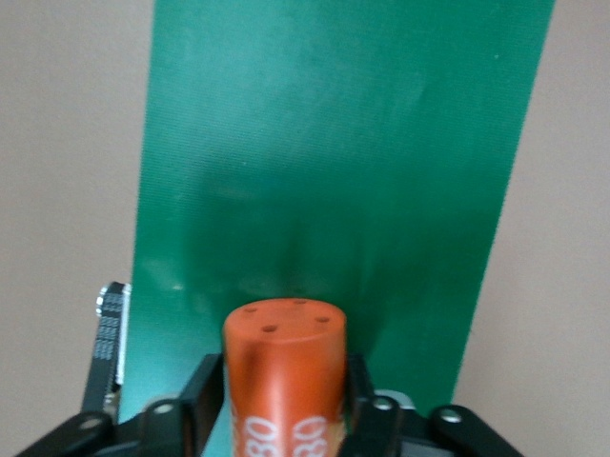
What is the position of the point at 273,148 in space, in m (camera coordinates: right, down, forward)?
(-0.014, -0.033, 0.143)

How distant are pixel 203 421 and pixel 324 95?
12.5 centimetres

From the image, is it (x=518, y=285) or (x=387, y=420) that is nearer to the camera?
(x=387, y=420)

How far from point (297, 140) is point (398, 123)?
39 mm

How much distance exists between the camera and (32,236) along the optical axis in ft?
0.721

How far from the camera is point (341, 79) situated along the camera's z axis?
0.455 ft

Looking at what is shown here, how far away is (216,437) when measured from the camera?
6.53 inches

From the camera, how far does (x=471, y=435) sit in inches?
3.82

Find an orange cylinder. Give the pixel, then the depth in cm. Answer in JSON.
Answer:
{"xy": [284, 367], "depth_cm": 12.3}

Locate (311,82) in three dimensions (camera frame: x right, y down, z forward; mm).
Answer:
(1, -57, 139)

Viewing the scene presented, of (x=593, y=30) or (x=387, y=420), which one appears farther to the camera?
(x=593, y=30)

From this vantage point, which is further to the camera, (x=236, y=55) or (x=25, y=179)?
(x=25, y=179)

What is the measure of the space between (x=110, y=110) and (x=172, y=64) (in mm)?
95

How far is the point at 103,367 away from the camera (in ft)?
0.605

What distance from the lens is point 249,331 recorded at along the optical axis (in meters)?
0.129

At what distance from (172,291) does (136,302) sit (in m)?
0.016

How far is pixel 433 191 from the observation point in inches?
5.76

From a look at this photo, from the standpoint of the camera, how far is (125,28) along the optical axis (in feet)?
0.663
